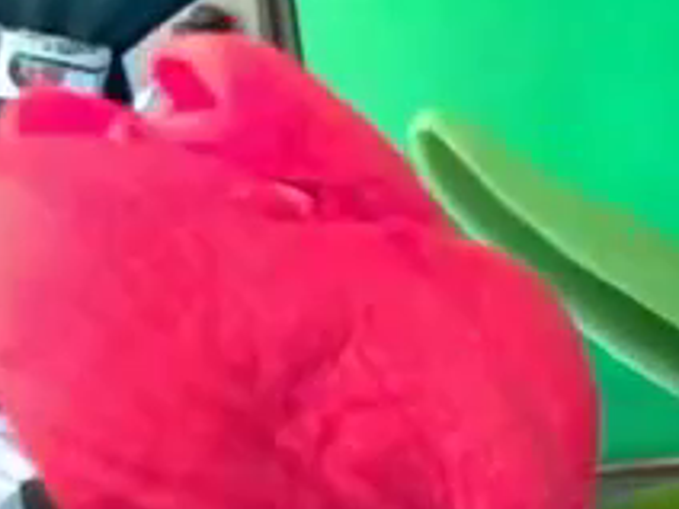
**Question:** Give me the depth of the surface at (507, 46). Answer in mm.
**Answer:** 404mm

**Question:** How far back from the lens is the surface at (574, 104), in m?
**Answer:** 0.387m

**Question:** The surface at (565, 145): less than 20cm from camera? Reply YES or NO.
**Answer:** NO

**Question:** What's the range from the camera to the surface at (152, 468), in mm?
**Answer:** 66mm

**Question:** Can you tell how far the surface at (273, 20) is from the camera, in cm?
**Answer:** 47.7cm

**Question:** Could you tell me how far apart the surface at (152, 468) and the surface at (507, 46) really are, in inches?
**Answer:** 14.2in

